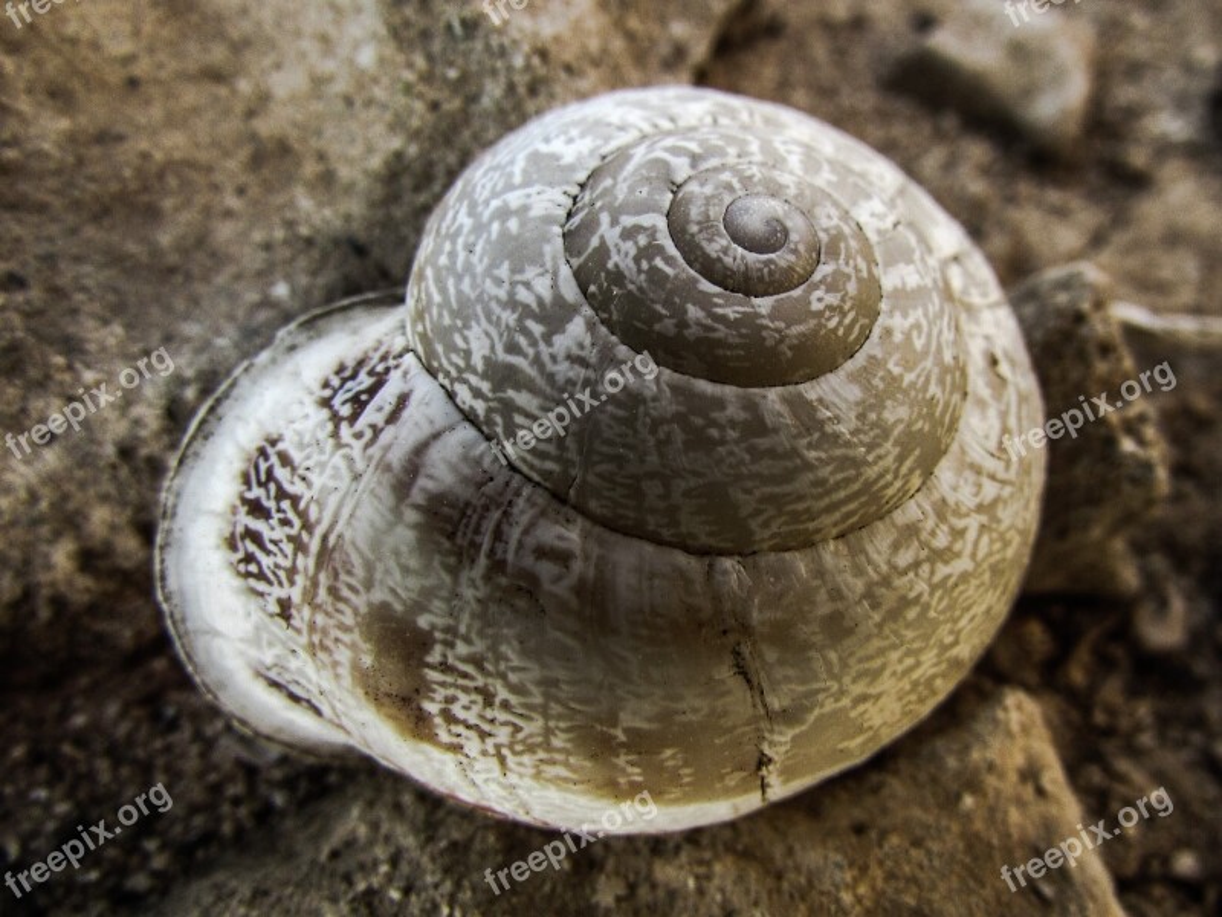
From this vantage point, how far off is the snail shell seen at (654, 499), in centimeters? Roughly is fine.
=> 4 cm
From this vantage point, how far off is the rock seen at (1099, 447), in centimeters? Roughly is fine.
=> 5 cm
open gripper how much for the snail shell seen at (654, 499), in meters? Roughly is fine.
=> 0.03 m
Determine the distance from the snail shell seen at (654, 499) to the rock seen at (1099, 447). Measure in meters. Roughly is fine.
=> 0.03 m
